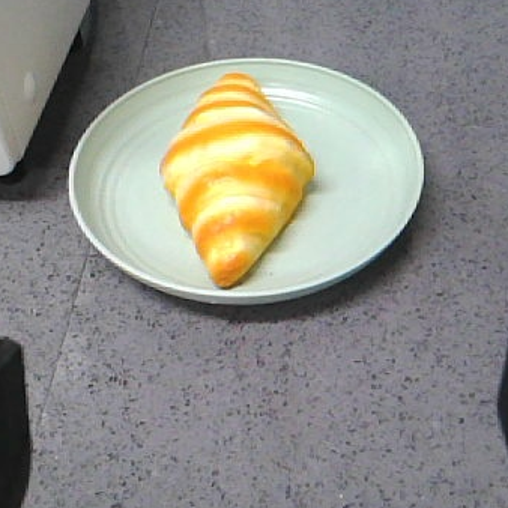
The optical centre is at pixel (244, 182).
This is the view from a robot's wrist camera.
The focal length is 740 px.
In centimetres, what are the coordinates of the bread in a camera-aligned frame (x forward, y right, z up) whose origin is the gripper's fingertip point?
26.6, -0.6, 3.9
